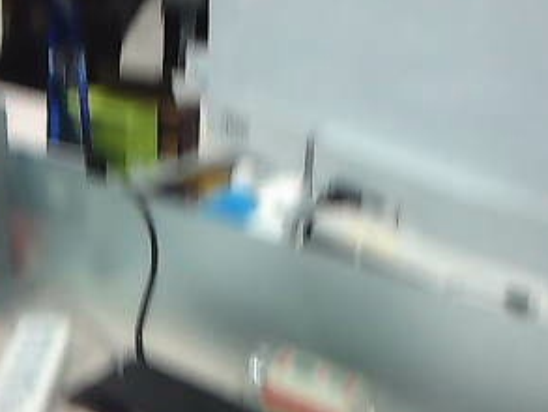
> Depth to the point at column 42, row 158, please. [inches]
39.3
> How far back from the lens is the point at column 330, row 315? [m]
0.826
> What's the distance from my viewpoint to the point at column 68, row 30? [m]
1.113
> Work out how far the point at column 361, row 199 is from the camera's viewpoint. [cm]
96.0
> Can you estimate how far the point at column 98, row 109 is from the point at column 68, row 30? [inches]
5.2
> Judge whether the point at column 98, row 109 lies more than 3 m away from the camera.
nope
